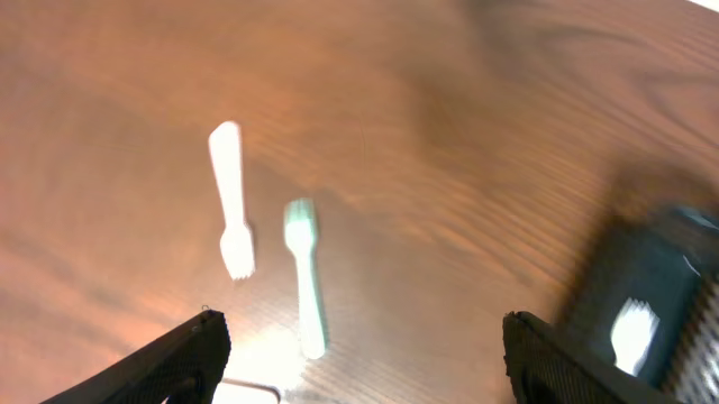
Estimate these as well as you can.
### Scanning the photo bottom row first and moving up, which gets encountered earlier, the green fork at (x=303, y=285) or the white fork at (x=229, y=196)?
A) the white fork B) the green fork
B

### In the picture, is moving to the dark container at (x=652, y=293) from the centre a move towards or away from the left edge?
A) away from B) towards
A

